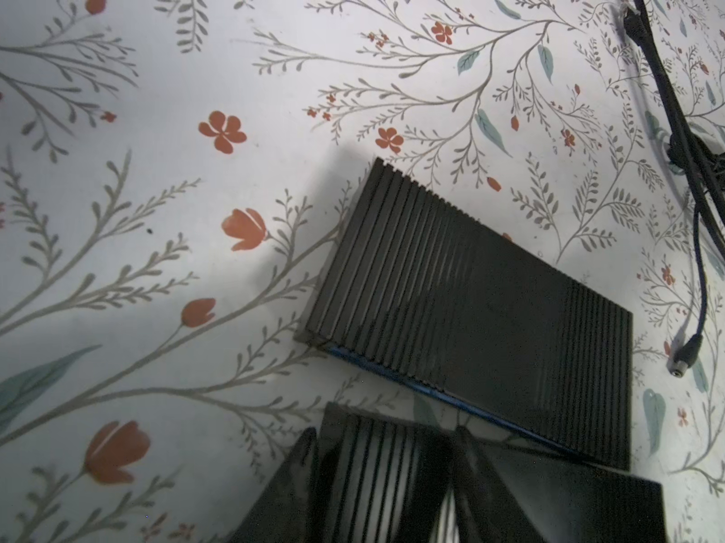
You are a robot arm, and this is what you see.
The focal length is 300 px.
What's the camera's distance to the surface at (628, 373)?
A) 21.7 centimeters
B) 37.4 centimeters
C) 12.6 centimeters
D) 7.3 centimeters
C) 12.6 centimeters
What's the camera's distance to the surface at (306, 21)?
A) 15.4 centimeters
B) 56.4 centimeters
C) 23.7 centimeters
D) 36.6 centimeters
A) 15.4 centimeters
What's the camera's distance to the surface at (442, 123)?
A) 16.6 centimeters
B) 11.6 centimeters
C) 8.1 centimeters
A) 16.6 centimeters
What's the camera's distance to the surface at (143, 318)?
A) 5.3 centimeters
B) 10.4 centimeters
B) 10.4 centimeters
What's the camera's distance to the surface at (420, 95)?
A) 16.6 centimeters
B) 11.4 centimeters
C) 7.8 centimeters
A) 16.6 centimeters
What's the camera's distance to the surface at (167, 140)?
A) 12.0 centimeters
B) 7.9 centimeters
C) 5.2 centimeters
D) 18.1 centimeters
A) 12.0 centimeters
